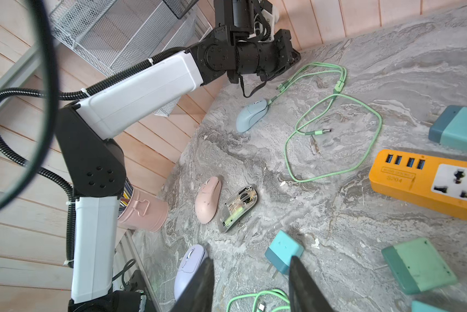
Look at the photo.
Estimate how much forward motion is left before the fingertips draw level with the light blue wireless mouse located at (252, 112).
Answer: 44 cm ahead.
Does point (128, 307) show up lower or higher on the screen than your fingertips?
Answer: In the picture, point (128, 307) appears lower than the fingertips.
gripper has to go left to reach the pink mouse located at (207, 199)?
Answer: yes
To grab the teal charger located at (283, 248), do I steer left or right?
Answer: From what I can see, right.
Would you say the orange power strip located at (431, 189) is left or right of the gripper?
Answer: I'm going with right.
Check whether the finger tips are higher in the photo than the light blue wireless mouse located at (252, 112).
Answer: No.
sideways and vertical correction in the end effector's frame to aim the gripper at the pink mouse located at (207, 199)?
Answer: The sideways and vertical offset from the gripper's axis to the pink mouse located at (207, 199) is 11 cm to the left and 18 cm down.
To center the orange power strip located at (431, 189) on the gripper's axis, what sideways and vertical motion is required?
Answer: Shift 20 cm to the right and 3 cm down.
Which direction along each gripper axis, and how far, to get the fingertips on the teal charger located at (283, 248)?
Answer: The fingertips will meet the teal charger located at (283, 248) after a gripper-frame move of 5 cm to the right, 14 cm down and 13 cm forward.
